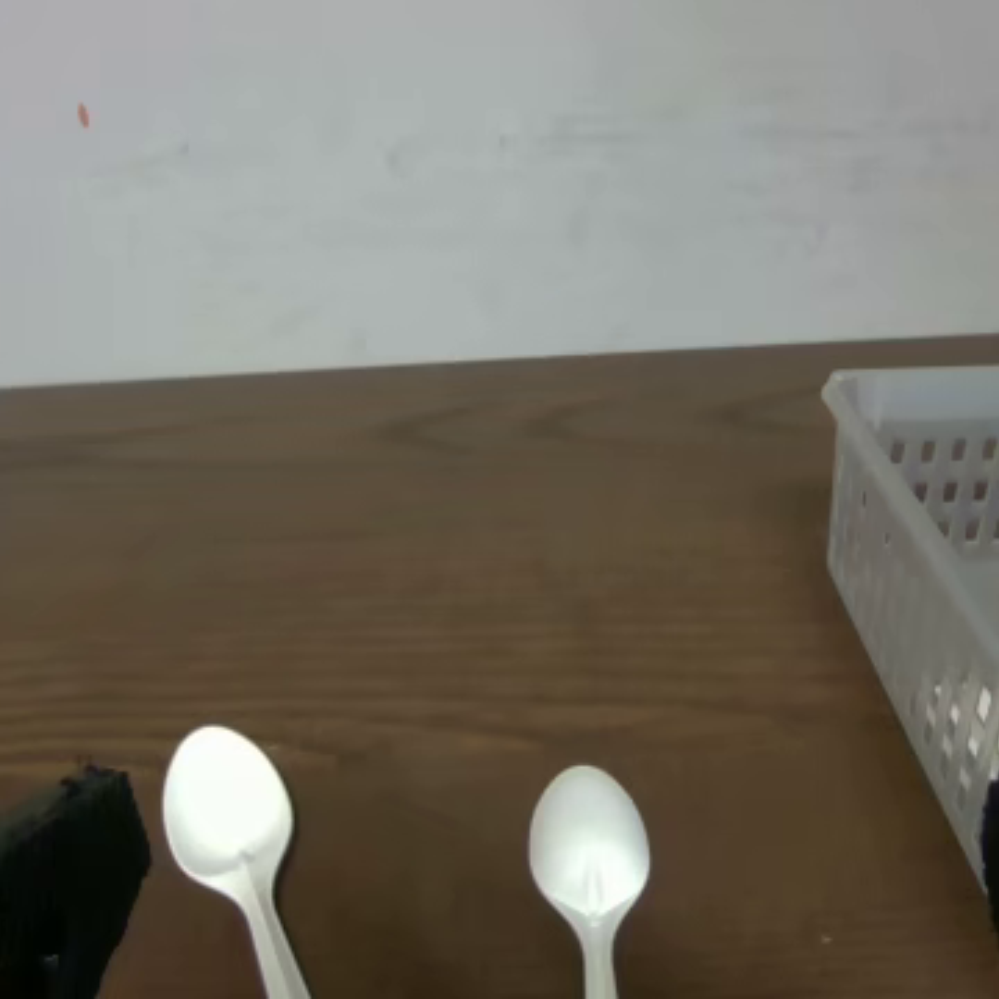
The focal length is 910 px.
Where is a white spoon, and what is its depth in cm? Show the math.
Pixel: (589, 842)
Opposite edges: (536, 882), (642, 882)
Size in pixels = 642 - 536 = 106 px
Physical size ~ 3.2 cm
Depth = focal length * physical size / size in pixels = 910 * 3.2 / 106 = 27.5 cm
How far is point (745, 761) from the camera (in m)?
0.315
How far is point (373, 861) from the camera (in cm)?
28.2
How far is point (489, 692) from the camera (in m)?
0.346
